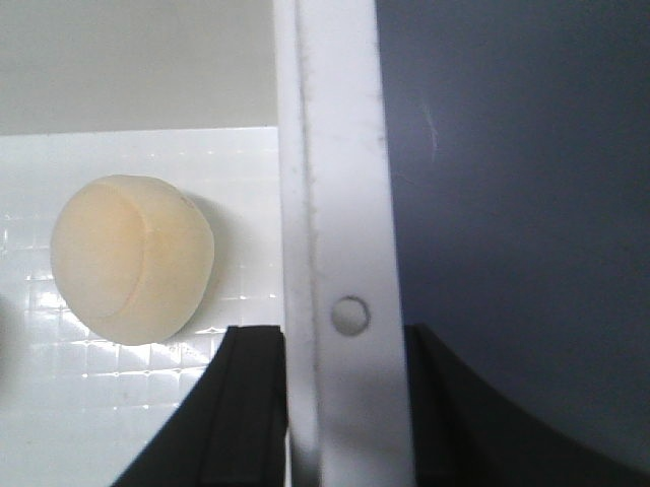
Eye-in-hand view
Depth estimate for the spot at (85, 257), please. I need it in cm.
The range from the camera to the spot at (85, 257) is 24.3 cm.

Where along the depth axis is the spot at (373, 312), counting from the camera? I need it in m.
The spot at (373, 312) lies at roughly 0.081 m from the camera.

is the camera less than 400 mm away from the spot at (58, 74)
Yes.

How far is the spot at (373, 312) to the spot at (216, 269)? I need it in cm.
The Euclidean distance from the spot at (373, 312) to the spot at (216, 269) measures 23.5 cm.

